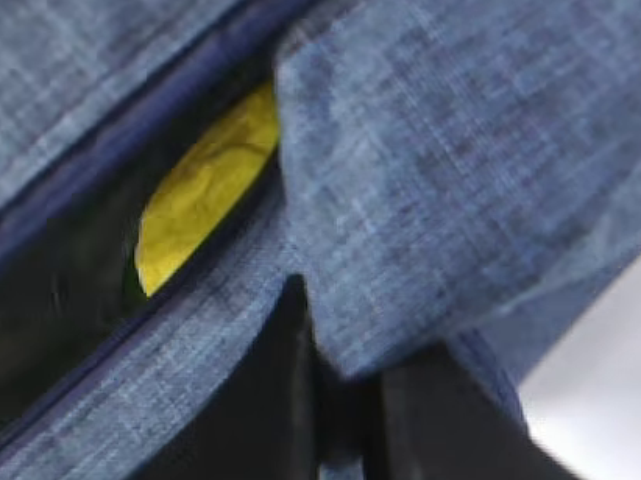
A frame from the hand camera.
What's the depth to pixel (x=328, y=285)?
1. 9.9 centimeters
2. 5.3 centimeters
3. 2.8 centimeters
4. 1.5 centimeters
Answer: 1. 9.9 centimeters
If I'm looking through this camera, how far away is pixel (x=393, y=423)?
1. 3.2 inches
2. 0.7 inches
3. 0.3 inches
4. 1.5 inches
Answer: 1. 3.2 inches
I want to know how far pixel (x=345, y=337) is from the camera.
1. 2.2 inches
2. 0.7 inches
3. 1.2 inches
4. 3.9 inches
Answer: 4. 3.9 inches
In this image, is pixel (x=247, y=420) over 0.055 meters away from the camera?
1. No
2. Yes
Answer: 2. Yes
